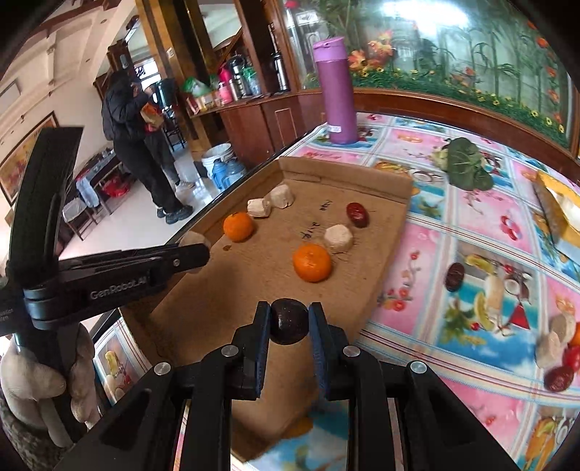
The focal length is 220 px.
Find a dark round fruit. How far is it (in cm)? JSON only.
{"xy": [289, 321], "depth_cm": 11.3}
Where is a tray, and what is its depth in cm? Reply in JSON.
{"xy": [384, 268], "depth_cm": 18.5}
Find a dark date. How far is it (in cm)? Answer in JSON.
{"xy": [454, 276], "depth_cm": 15.7}
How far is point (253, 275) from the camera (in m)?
0.222
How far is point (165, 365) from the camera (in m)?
0.067
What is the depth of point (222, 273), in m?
0.234
